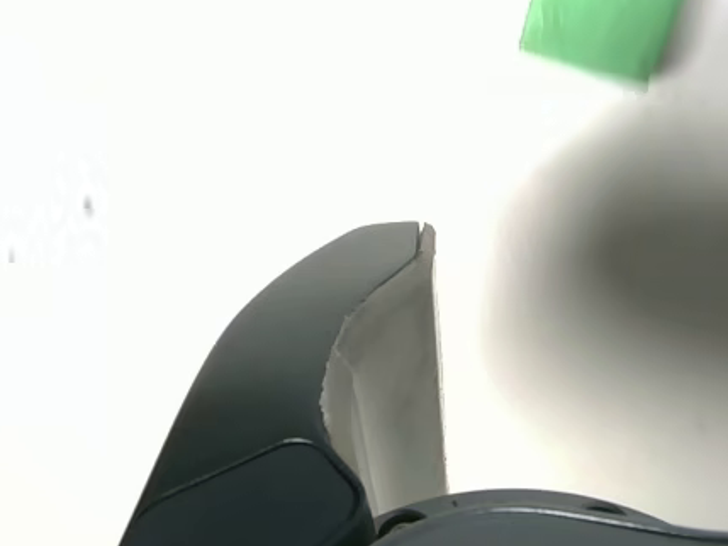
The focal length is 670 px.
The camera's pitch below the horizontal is 62°.
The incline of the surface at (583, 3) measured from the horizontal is 2°.
